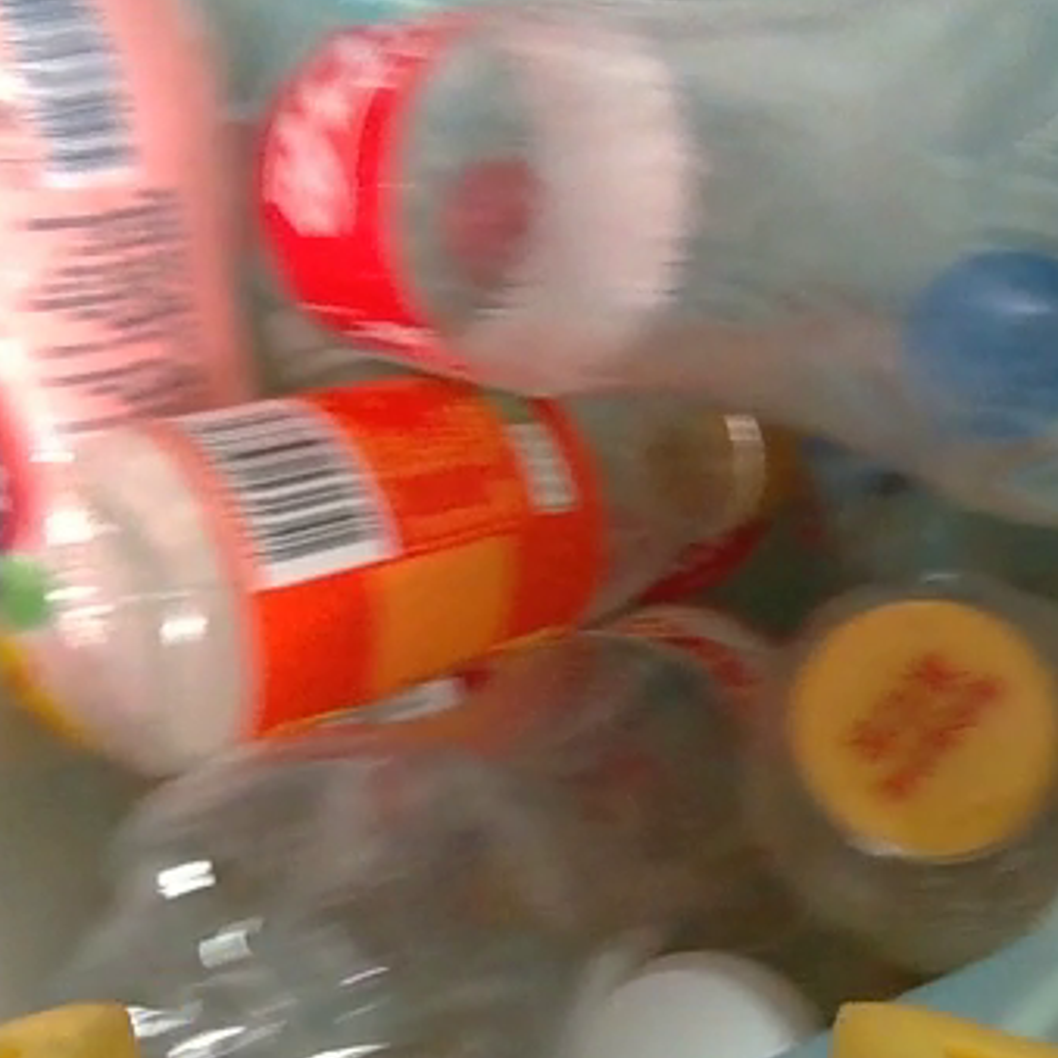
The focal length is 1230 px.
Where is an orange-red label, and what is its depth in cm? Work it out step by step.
Position in the image: (410, 522)
Opposite edges: (357, 386), (445, 673)
Size in pixels = √((445 − 357)² + (673 − 386)²) = 300 px
True size ≈ 5.1 cm
Depth = focal length × true size ÷ size in pixels = 1230 × 5.1 ÷ 300 = 20.9 cm
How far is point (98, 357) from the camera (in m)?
0.229
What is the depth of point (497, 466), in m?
0.213
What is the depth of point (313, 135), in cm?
20.0
